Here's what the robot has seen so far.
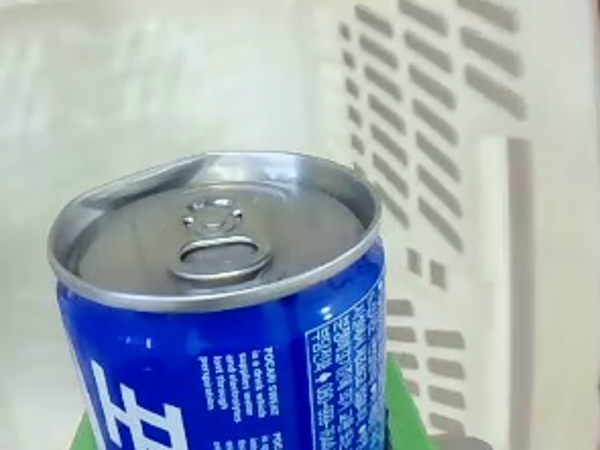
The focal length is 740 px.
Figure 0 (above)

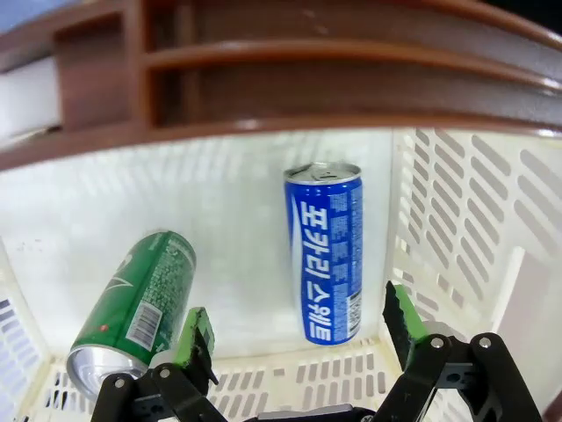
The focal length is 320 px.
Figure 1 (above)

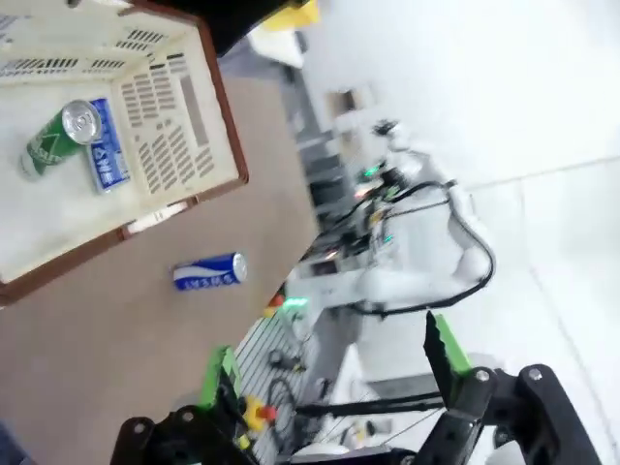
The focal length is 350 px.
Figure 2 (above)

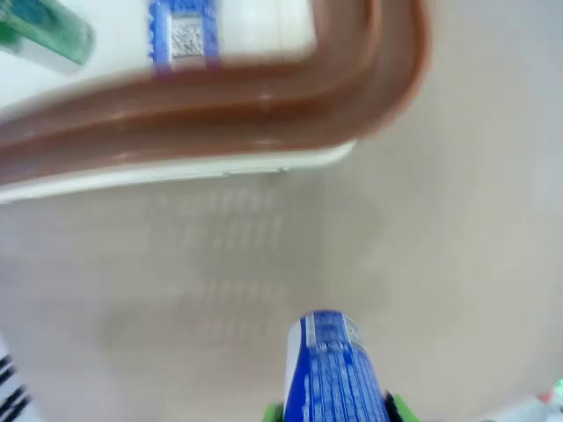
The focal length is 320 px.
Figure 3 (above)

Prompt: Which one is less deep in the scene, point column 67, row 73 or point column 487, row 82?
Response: Point column 67, row 73.

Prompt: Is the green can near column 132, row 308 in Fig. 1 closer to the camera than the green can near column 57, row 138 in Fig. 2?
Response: Yes.

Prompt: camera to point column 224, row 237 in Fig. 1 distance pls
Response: 24 cm.

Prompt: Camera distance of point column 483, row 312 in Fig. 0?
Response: 23 cm.

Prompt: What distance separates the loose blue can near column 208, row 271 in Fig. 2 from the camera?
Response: 55 cm.

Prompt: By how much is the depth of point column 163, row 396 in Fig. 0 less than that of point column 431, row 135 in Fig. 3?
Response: 15 cm.

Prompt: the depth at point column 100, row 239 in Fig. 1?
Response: 23 cm.

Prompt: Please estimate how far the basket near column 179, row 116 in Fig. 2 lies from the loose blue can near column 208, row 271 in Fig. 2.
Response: 25 cm.

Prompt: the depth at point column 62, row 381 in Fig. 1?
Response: 24 cm.

